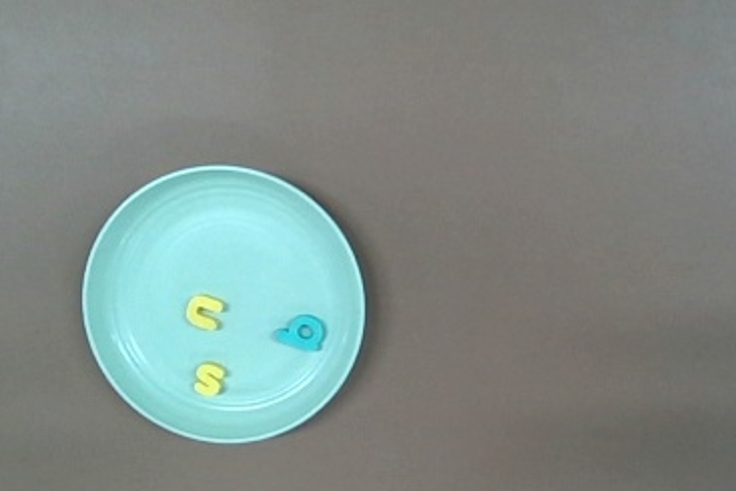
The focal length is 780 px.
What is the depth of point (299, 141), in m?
0.550
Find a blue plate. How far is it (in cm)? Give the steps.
Position in the image: (237, 371)
Edges: (83, 304), (363, 304)
Span in pixels = 363 − 83 = 280 px
Physical span ≈ 19.8 cm
Distance from the camera = focal length × physical span / span in pixels = 780 × 19.8 / 280 = 55.2 cm
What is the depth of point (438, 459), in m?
0.586
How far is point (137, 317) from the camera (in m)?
0.565
